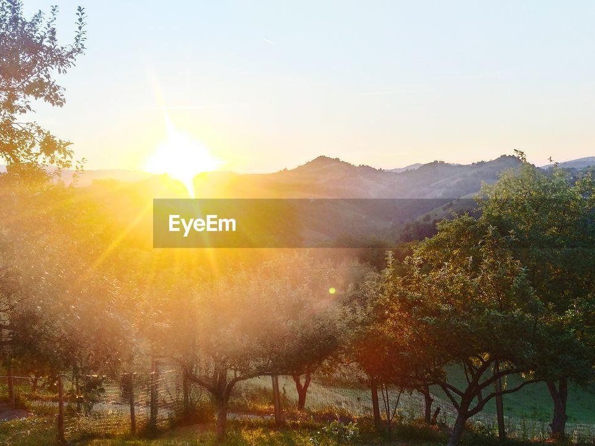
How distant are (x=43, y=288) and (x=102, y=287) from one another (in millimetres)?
2660

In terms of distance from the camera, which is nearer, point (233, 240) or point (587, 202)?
point (587, 202)

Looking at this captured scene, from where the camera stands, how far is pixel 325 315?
21178 millimetres

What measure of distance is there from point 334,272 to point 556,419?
26.0 metres

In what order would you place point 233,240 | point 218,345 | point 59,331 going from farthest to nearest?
point 233,240 → point 218,345 → point 59,331

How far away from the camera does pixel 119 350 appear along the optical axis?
1580cm

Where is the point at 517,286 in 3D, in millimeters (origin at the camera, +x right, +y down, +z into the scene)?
(5638, 1629, 16768)

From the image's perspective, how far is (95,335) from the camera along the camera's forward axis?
1523 cm

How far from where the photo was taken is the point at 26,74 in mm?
16024

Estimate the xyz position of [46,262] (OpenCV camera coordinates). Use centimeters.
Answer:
(-536, 84, 1360)

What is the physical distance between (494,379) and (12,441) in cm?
1311

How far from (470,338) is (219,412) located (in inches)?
333

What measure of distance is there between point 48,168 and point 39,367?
5105 mm

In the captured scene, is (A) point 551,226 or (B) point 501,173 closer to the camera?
(A) point 551,226

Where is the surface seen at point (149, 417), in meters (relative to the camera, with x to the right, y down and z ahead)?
(-4.99, 6.56, 21.58)

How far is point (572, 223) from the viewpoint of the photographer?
25394 mm

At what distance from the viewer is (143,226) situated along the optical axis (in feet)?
235

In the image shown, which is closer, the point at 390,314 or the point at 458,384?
the point at 390,314

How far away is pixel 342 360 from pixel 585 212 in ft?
39.2

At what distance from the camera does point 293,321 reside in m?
20.9

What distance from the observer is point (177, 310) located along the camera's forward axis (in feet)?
72.0

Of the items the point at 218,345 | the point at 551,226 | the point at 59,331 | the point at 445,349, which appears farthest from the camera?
the point at 551,226

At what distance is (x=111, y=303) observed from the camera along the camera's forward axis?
15985mm
